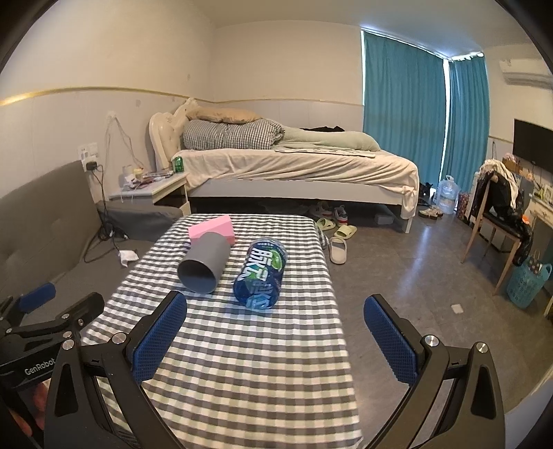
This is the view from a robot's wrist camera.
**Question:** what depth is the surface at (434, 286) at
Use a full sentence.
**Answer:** Relative to the camera, the surface at (434, 286) sits at a depth of 100.8 centimeters.

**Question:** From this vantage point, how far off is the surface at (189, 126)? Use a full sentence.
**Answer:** The distance between the lens and the surface at (189, 126) is 160.9 centimeters.

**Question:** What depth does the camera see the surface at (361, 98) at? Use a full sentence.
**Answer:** The surface at (361, 98) is at a depth of 240.6 centimeters.

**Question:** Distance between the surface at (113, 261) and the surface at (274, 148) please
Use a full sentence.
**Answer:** The direct distance between the surface at (113, 261) and the surface at (274, 148) works out to 142.1 centimeters.

